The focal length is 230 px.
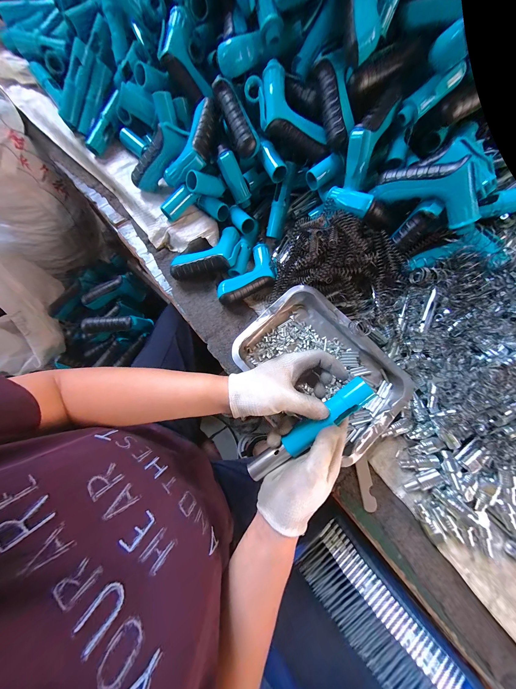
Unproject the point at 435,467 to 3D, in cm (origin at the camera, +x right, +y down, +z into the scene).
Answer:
(26.2, 18.1, 33.8)

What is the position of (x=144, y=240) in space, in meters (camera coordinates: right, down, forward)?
(-0.221, -0.203, 0.447)

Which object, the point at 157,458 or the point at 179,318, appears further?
the point at 179,318

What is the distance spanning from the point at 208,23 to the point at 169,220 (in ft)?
1.02

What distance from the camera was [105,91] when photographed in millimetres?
424

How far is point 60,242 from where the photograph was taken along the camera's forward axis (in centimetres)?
66.7

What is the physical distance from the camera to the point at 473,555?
0.33 metres

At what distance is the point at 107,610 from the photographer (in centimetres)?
16.1

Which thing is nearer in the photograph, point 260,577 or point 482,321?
point 260,577

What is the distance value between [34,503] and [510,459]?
536 millimetres

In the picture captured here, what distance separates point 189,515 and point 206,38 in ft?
2.33

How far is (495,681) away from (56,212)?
3.794ft

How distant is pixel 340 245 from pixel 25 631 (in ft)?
1.51

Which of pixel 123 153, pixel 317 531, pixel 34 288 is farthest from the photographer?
pixel 34 288

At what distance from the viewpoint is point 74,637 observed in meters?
0.14

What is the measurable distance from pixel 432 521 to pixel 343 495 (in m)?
0.12

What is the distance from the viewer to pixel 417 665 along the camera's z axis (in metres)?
0.45

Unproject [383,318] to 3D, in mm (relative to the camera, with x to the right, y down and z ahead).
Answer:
(213, -44, 390)

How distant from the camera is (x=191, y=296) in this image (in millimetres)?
421

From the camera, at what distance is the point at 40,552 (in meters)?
0.16

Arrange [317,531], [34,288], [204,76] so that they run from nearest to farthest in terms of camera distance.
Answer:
[204,76]
[317,531]
[34,288]

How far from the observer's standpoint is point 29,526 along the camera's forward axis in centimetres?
16.4

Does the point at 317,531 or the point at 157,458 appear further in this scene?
the point at 317,531
